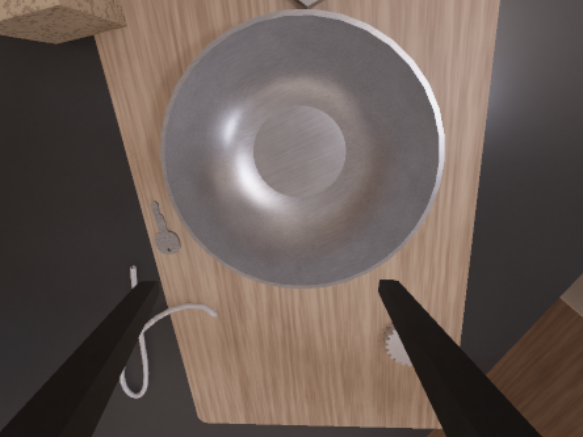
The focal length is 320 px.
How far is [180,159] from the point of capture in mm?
226

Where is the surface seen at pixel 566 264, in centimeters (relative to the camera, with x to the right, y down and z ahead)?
(23.9, 3.9, 29.2)

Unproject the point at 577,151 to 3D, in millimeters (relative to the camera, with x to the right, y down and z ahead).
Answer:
(218, -52, 255)

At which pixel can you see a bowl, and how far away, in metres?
(302, 148), 0.260 metres

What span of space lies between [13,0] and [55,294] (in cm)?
28.7

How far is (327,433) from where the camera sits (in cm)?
39.6

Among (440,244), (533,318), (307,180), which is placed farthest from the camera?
(533,318)

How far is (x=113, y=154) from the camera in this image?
275 millimetres

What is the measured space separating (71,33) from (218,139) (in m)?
0.130

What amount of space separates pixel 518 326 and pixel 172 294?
0.340m

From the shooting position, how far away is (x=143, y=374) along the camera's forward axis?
0.371 metres

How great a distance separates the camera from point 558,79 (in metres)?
0.236

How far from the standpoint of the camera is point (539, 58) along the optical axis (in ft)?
0.759

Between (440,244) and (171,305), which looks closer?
(440,244)

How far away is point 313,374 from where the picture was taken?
360 mm

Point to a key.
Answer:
(164, 235)

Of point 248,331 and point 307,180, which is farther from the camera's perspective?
point 248,331

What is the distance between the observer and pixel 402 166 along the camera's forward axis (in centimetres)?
23.5

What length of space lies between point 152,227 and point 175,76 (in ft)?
0.457
